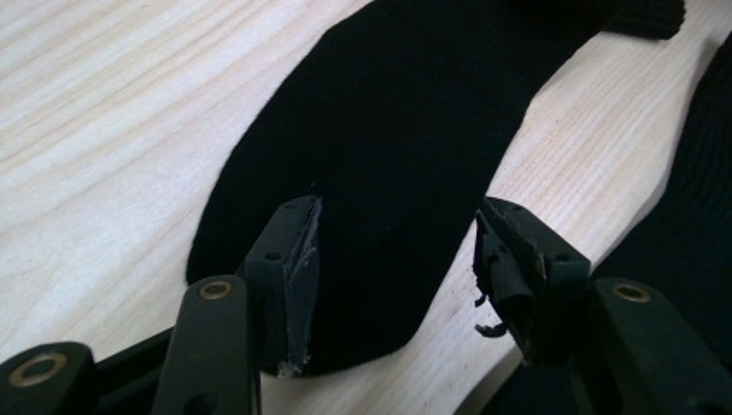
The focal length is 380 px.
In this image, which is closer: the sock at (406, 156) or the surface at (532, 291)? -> The surface at (532, 291) is closest.
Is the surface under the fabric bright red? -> No, the surface is pale, light-coloured wood grain.
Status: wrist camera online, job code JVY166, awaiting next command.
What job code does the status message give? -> JVY166
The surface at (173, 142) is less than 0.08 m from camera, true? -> no
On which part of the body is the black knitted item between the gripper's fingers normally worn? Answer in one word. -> Foot
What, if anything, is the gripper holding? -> The gripper isn't clearly holding anything; its fingers are open over black fabric.
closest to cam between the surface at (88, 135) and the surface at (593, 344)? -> Should be the surface at (593, 344).
